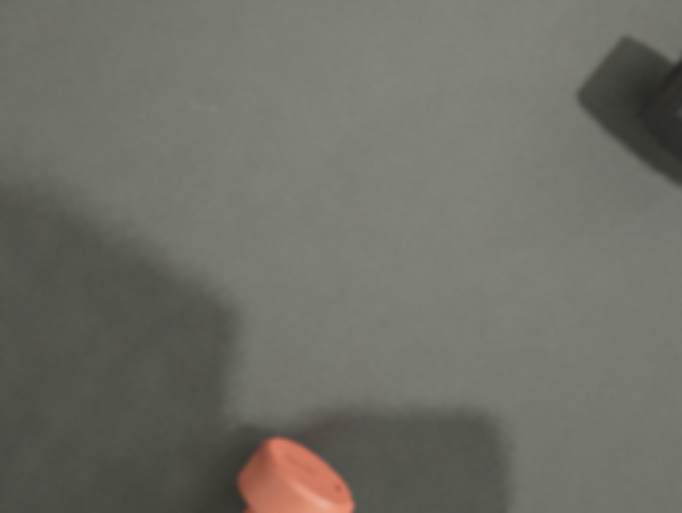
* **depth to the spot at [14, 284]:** 11.4 cm
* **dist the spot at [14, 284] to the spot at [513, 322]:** 7.1 cm
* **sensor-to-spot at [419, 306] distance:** 12.5 cm
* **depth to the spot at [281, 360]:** 12.4 cm
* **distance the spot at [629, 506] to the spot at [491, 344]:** 3.6 cm
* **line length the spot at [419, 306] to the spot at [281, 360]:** 2.1 cm
